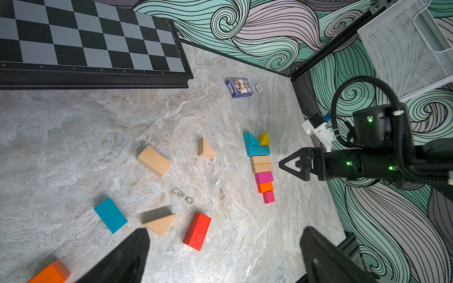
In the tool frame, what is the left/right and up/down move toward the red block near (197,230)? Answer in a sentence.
Go 5.1 cm to the left and 19.5 cm down.
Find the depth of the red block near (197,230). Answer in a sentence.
It's about 31.3 cm away.
